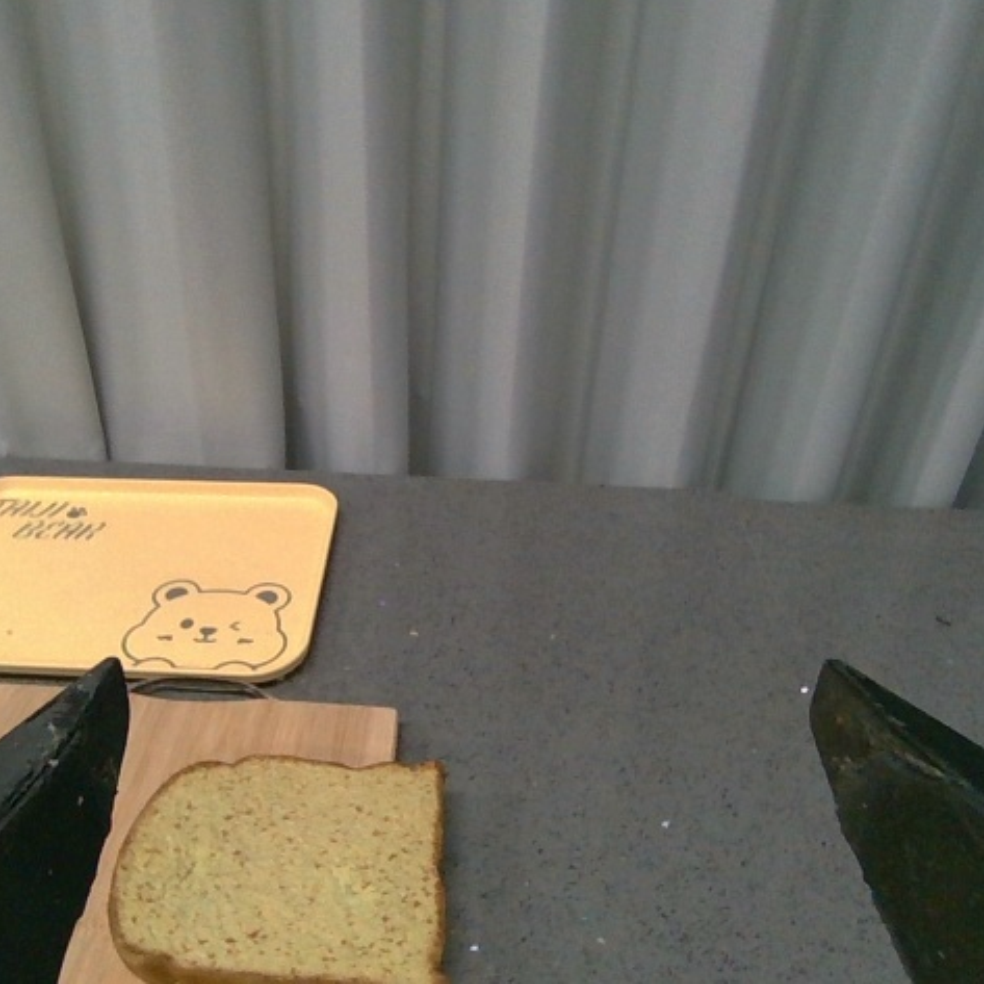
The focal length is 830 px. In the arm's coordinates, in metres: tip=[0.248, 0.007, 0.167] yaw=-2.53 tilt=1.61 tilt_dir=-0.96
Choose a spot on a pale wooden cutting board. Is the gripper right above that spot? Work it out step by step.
Pale wooden cutting board: at (265, 727)
Where the gripper would land: below the picture
Gap right in the picture ≈ -0.082 m
Gap up in the picture ≈ 0.269 m
Picture right, in the arm's axes = (cos(yaw), sin(yaw)) = (cos(-2.53), sin(-2.53)) = (-0.819, -0.574)
Picture up, in the arm's axes = (-sin(yaw), cos(yaw)) = (0.574, -0.819)
Move = gap right × picture right + gap up × picture up = -0.082 × (-0.819, -0.574) + 0.269 × (0.574, -0.819) = (0.222, -0.173) m
Goal = tip + move = (0.248, 0.007) + (0.222, -0.173) = (0.470, -0.166) m
Length of the move = √(0.222² + (-0.173)²) = 0.281 m
Lined up (within 0.02 m)? 0.281 ≥ 0.02, so no
